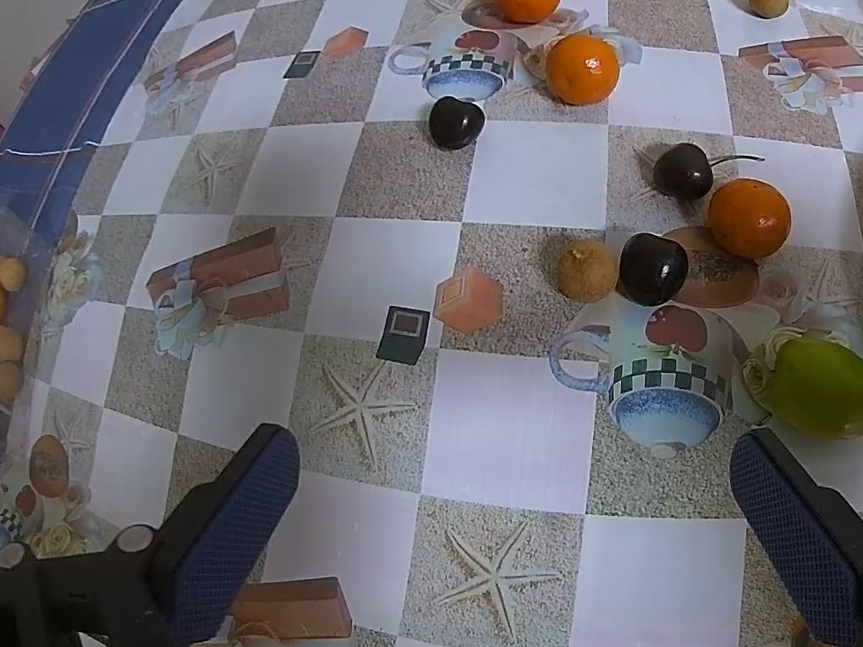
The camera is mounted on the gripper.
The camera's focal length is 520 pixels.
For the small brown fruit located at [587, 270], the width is 2.5 centimetres.
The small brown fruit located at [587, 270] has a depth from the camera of 20.6 centimetres.
